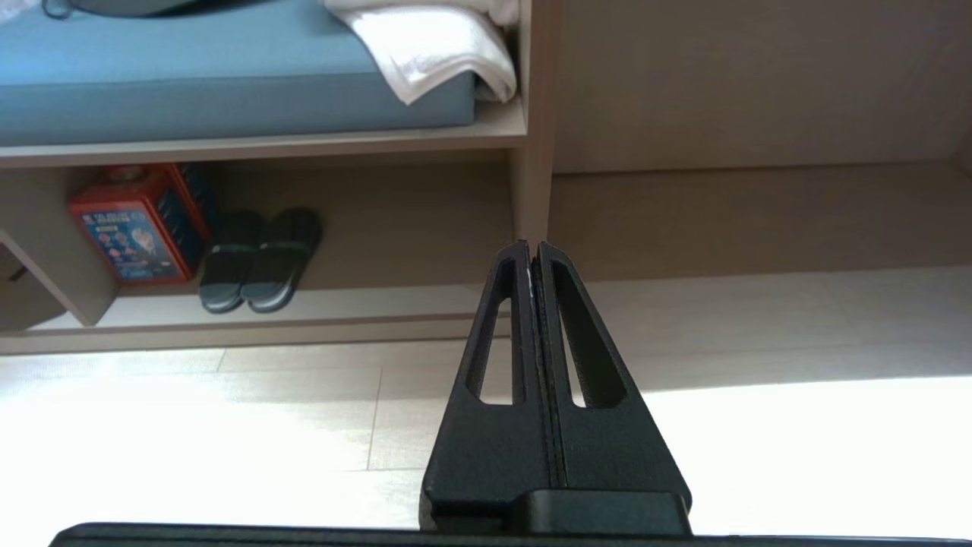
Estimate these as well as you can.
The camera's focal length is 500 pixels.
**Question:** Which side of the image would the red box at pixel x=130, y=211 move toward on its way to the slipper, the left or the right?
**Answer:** right

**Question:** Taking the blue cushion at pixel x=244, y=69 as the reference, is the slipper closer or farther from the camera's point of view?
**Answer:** farther

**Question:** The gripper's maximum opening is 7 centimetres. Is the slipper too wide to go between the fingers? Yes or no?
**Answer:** Yes.

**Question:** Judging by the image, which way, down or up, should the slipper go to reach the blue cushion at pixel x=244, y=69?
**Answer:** up

